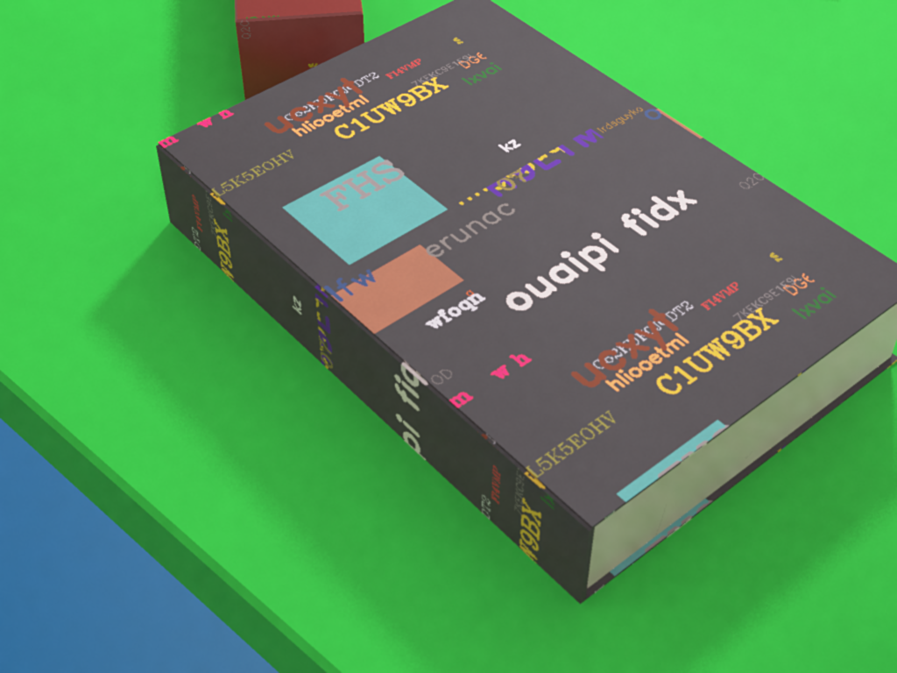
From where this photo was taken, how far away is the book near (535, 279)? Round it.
Around 43 cm.
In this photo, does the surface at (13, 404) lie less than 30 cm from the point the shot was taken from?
no
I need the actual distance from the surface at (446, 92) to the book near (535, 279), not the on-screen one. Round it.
I'd say 9 cm.
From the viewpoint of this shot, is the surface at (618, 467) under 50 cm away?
yes
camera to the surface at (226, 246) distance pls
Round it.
About 47 cm from the camera.
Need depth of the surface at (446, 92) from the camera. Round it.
Its depth is about 49 cm.
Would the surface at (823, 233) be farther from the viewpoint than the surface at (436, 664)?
yes
